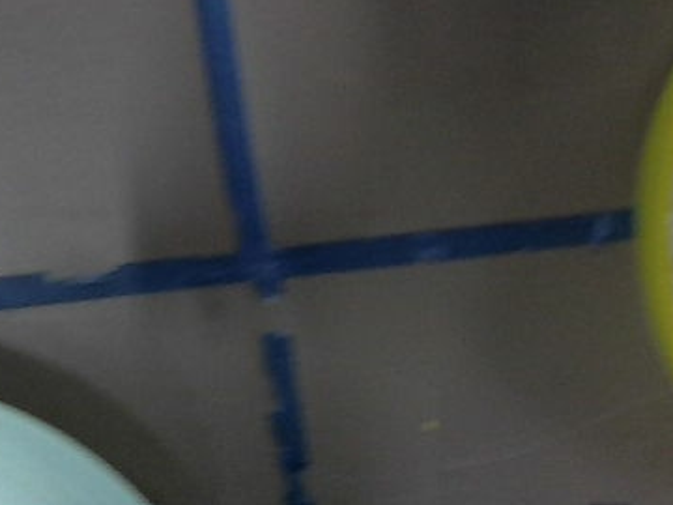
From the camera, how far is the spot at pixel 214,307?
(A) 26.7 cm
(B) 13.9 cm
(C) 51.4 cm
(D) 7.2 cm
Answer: (A) 26.7 cm
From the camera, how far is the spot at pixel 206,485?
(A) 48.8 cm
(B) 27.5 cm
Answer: (B) 27.5 cm
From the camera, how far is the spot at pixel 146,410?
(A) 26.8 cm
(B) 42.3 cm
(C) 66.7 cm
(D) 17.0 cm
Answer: (A) 26.8 cm
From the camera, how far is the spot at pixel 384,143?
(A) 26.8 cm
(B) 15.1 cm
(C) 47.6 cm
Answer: (A) 26.8 cm
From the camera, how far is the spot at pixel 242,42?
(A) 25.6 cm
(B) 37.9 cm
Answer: (A) 25.6 cm
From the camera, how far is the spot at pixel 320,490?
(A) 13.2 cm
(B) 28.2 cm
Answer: (B) 28.2 cm
